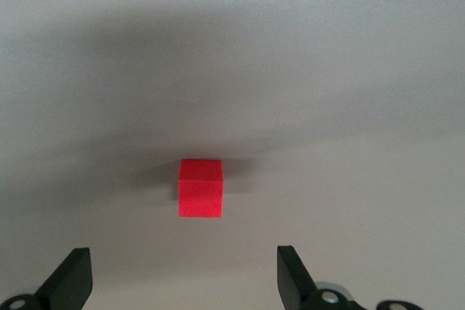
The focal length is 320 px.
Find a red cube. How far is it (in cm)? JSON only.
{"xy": [200, 188], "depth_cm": 24.4}
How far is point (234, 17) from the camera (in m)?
0.227
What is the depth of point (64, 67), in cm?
24.0
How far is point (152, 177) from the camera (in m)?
0.279
